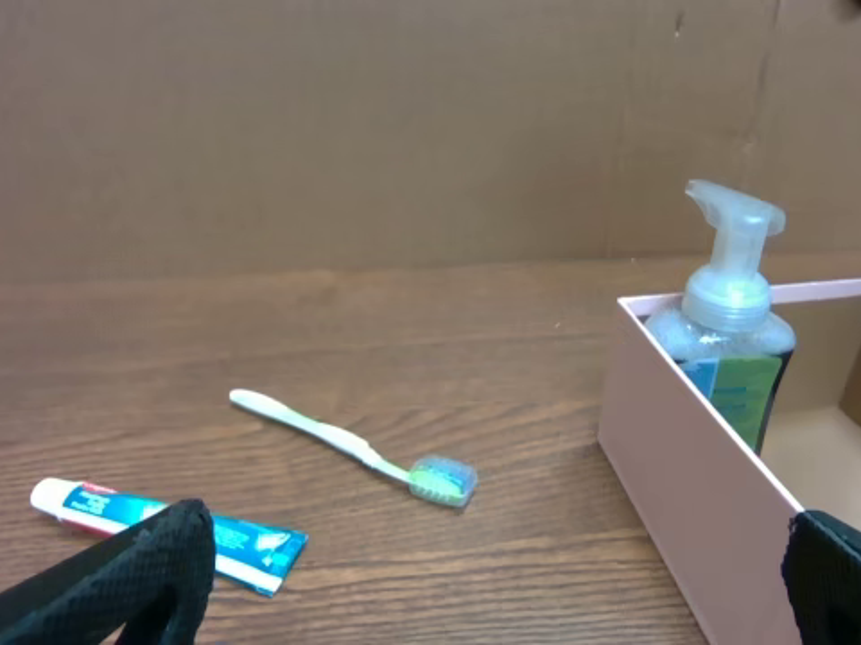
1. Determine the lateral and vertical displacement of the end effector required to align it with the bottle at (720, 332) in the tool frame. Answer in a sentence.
You'd move 11.0 centimetres right and 6.1 centimetres down.
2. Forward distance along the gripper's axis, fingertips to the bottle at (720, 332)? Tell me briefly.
19.3 centimetres.
